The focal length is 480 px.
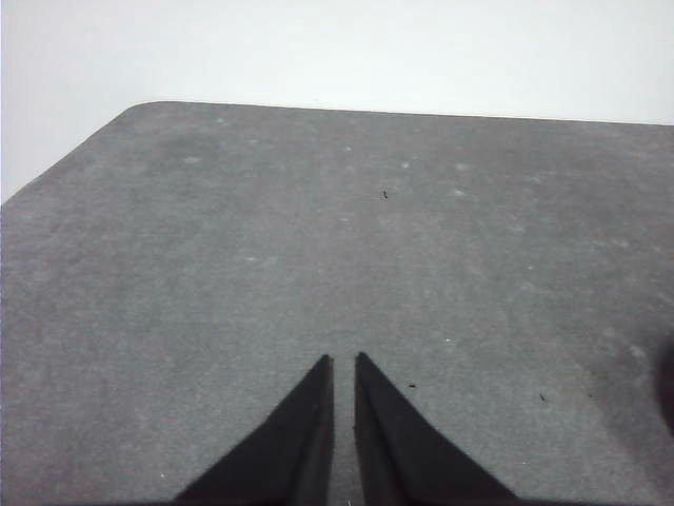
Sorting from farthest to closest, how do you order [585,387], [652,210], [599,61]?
1. [599,61]
2. [652,210]
3. [585,387]

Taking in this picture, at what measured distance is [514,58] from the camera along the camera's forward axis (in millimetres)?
663

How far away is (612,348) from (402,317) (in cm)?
13.3

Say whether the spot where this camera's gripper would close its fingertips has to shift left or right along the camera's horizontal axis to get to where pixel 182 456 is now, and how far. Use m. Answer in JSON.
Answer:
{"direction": "left", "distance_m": 0.078}

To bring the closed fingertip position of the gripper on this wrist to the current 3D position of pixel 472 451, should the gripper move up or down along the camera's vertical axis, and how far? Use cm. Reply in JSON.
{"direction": "down", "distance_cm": 6.9}

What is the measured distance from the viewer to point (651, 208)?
0.476 metres

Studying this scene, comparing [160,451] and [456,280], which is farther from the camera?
[456,280]

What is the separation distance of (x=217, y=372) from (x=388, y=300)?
0.125 metres

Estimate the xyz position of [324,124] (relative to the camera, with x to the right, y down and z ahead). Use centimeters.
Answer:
(-2.7, -17.4, 64.8)

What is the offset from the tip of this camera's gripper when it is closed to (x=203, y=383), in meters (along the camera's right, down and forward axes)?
(-0.079, 0.042, 0.142)

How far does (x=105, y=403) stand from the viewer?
0.822 feet

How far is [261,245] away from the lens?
0.385 meters

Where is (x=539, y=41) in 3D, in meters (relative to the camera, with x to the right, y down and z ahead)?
(0.263, -0.287, 0.650)

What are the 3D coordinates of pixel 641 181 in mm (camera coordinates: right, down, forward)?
(329, -79, 532)

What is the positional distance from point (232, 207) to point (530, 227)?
0.887 ft

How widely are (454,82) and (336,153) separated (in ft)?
0.788

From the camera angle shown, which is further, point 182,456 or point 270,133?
point 270,133

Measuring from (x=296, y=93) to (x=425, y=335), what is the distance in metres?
0.488

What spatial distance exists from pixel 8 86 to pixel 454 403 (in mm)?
736

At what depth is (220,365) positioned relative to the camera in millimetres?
276

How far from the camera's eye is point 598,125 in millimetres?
697

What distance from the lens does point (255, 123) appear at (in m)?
0.634

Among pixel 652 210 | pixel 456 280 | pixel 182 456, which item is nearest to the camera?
pixel 182 456

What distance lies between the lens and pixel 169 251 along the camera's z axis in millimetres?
370

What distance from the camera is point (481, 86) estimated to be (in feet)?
2.244

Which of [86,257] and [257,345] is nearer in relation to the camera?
[257,345]

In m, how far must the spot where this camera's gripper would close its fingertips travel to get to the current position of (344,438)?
0.133
